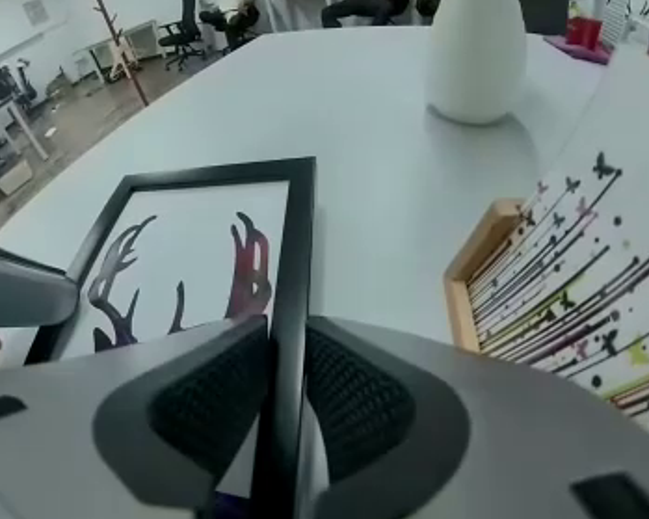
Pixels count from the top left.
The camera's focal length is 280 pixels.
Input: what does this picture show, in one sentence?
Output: A gripper's view of a white tabletop with a black-framed antler picture between its fingers, a butterfly-patterned canvas and a white vase.
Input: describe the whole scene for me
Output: A two-fingered gripper is closed on the edge of a black picture frame with an antler print, over a white table. To the right is a white canvas on a wooden frame, covered in coloured lines and butterflies, and a white vase stands further back. Beyond the table there's a room with office chairs and people partly in view.
Input: Range to the surface at 103,218? Report lengths in mm. Answer in a sentence.
Output: From where the picture was taken, the surface at 103,218 is about 154 millimeters away.
Input: Out of the surface at 305,4 and the point at 291,257, which one is the farther away? Answer in a sentence.
Output: Out of the surface at 305,4 and the point at 291,257, the one further from the camera is the surface at 305,4.
Input: Which of these is closer to the viewer: the surface at 240,296 or the surface at 203,97? Answer in a sentence.
Output: Of the surface at 240,296 and the surface at 203,97, nearest the camera position is the surface at 240,296.
